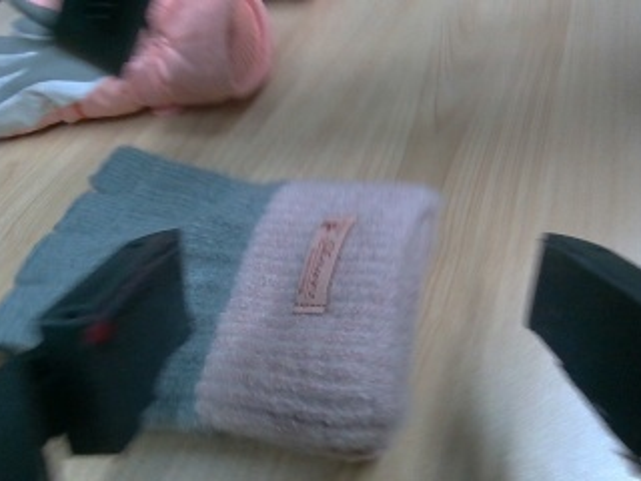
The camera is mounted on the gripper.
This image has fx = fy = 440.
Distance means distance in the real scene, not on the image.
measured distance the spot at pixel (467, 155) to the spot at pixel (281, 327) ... 114 mm
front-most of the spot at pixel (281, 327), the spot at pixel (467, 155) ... the spot at pixel (281, 327)
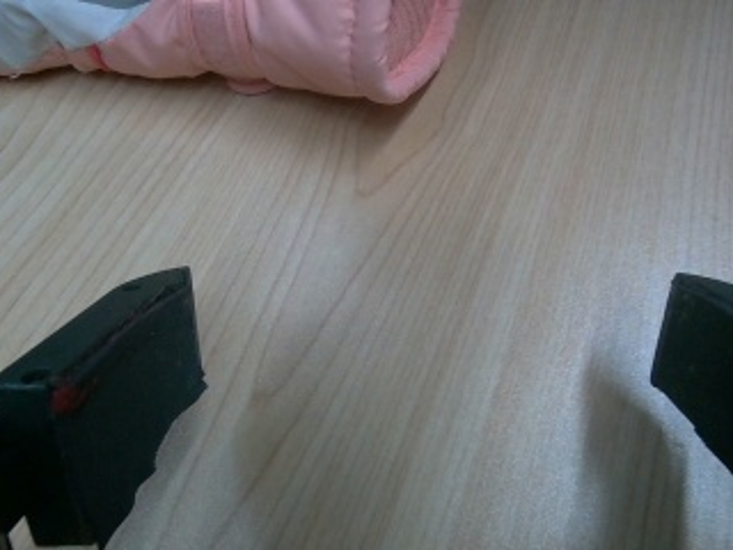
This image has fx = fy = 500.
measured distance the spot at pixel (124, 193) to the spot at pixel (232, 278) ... 47 mm
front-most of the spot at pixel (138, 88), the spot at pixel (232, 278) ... the spot at pixel (232, 278)
